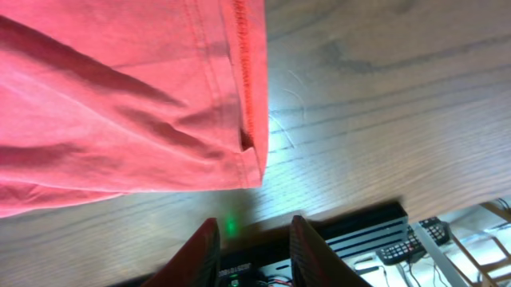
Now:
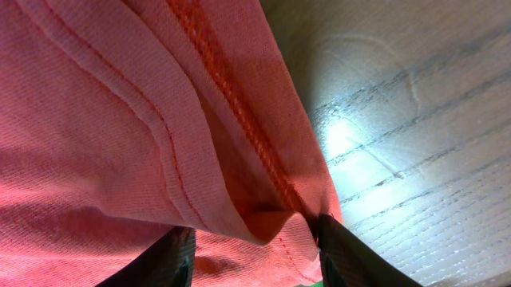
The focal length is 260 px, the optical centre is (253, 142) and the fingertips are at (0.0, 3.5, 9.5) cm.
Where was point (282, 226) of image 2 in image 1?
[246, 150]
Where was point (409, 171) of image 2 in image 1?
[297, 146]
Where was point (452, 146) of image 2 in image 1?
[313, 140]
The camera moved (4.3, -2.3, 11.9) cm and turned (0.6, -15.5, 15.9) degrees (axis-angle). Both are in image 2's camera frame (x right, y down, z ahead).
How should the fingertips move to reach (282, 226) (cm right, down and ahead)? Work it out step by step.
Same point in image 1: (246, 150)
Lens distortion: small
Without the rotation = (246, 150) rotated by (-0.6, 15.5, -15.9) degrees = (320, 145)
Disparity in y = 145 − 226 = -81 px
Pixels from centre = 145 − 142 = 3 px
Depth = (focal length × move down − pixels from centre × move ahead) ÷ disparity = (260 × (-2.3) − 3 × 11.9) ÷ (-81) = (-598 − 35.7) ÷ (-81) = -633.7 ÷ (-81) = 7.8 cm
Right of the camera = (x − centre x) × depth ÷ focal length = (282 − 253) × 7.8 ÷ 260 = 0.9 cm
Down from the camera = (y − centre y) × depth ÷ focal length = (226 − 142) × 7.8 ÷ 260 = 2.5 cm
Offset = (right, down, depth) − fingertips = (0.9, 2.5, 7.8) − (0.0, 3.5, 9.5) = (0.9, -1.0, -1.7) cm
Between the fingers? maybe
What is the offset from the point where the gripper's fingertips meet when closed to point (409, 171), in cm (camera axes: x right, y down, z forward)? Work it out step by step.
Same point in image 1: (297, 146)
Lens distortion: small
Without the rotation = (297, 146) rotated by (-0.6, 15.5, -15.9) degrees = (374, 126)
Disparity in y = 126 − 171 = -45 px
Pixels from centre = 126 − 142 = -16 px
Depth = (focal length × move down − pixels from centre × move ahead) ÷ disparity = (260 × (-2.3) − (-16) × 11.9) ÷ (-45) = (-598 − (-190.4)) ÷ (-45) = -407.6 ÷ (-45) = 9.1 cm
Right of the camera = (x − centre x) × depth ÷ focal length = (409 − 253) × 9.1 ÷ 260 = 5.5 cm
Down from the camera = (y − centre y) × depth ÷ focal length = (171 − 142) × 9.1 ÷ 260 = 1.0 cm
Offset = (right, down, depth) − fingertips = (5.5, 1.0, 9.1) − (0.0, 3.5, 9.5) = (5.5, -2.5, -0.4) cm
Between the fingers? no
